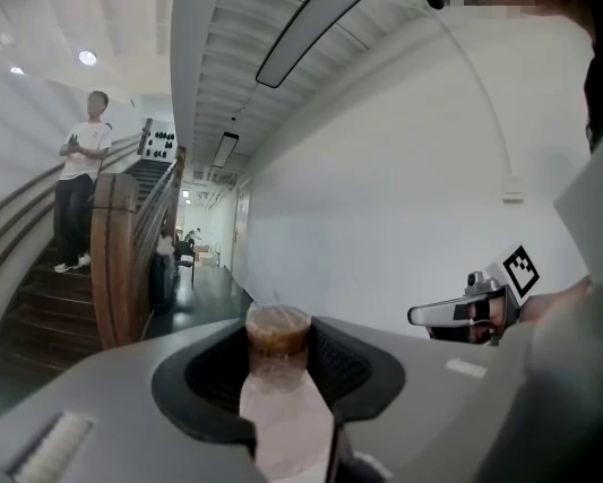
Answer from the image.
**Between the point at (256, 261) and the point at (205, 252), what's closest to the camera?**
The point at (256, 261) is closest.

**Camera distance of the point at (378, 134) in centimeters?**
Approximately 92 centimetres.

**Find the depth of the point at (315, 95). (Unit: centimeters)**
144 centimetres.

